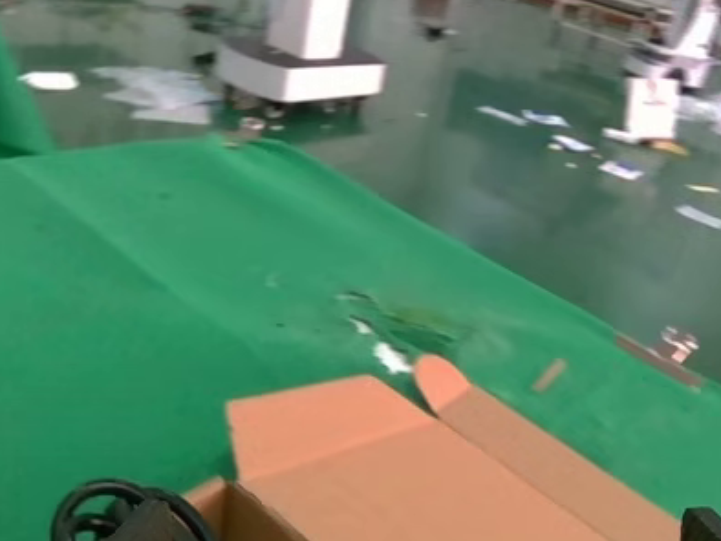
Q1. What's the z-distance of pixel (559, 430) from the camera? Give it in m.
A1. The camera is 0.491 meters from pixel (559, 430).

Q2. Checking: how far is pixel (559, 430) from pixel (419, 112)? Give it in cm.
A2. Close to 317.9 centimeters.

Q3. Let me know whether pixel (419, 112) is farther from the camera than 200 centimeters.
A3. Yes.

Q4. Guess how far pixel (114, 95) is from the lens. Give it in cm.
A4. Maybe 291.8 centimeters.

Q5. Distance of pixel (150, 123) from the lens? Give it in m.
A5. About 2.711 meters.

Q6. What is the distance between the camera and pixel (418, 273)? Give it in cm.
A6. Looks like 64.4 centimeters.

